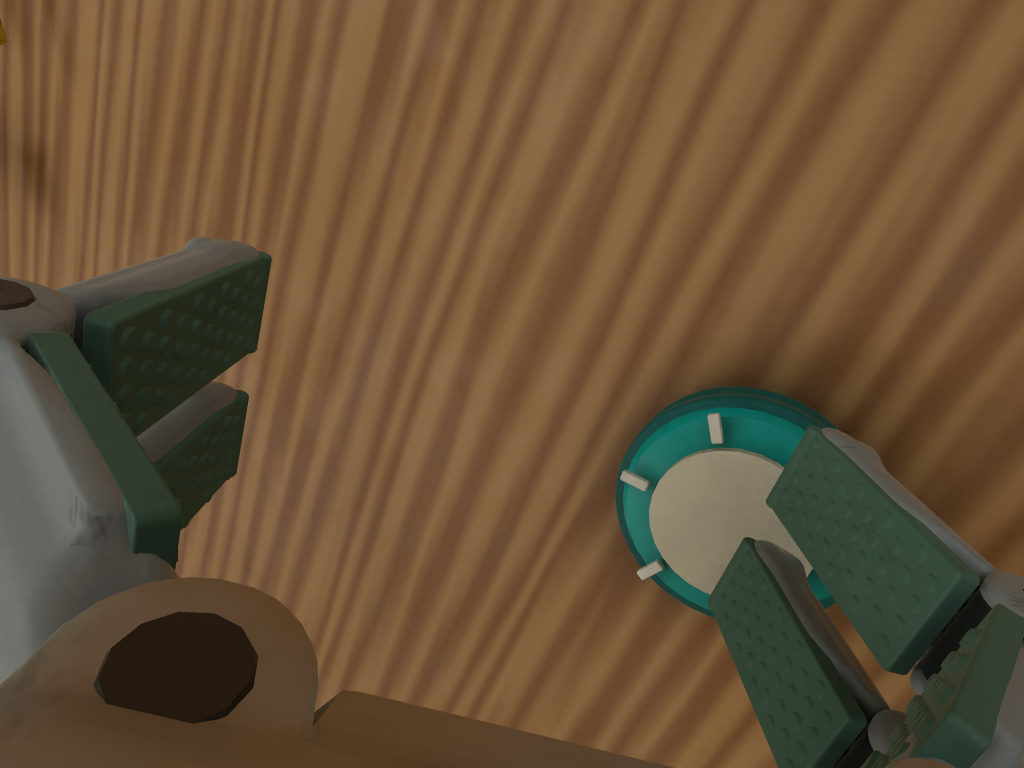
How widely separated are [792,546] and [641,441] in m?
0.047

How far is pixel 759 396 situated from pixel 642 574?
62 millimetres

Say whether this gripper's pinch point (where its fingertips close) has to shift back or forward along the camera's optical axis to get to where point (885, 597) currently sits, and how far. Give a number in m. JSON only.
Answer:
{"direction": "back", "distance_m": 0.035}

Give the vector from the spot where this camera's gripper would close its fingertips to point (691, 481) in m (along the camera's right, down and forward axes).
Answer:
(0.048, 0.013, 0.034)

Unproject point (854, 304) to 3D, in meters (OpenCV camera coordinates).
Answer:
(0.092, -0.021, 0.160)

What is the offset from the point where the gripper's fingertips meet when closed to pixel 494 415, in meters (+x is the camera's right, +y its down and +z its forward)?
(-0.007, -0.002, 0.091)

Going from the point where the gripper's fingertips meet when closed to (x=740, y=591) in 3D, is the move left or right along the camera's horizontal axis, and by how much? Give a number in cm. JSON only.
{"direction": "right", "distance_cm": 4.9}

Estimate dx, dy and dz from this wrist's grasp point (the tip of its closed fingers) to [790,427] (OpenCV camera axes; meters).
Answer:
(0.071, -0.002, 0.026)

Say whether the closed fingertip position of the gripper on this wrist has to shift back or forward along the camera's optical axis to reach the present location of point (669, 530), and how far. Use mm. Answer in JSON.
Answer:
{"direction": "forward", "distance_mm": 40}

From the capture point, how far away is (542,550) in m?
0.224

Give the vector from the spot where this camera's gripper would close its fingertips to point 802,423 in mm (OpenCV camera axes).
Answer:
(74, -4, 26)

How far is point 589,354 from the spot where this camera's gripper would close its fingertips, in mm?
77

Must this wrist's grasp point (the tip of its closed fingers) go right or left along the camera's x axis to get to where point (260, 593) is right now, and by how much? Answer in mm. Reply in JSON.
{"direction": "left", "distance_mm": 18}

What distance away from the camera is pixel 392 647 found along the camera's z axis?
274 millimetres

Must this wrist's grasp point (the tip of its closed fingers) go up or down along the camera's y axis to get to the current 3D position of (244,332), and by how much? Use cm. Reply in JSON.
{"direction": "up", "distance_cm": 2.3}

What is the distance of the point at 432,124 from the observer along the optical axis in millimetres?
203

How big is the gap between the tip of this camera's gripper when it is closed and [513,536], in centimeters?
11.0

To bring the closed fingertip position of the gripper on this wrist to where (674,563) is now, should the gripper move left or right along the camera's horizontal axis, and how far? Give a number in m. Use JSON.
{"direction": "right", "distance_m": 0.046}

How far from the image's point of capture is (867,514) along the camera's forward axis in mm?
102
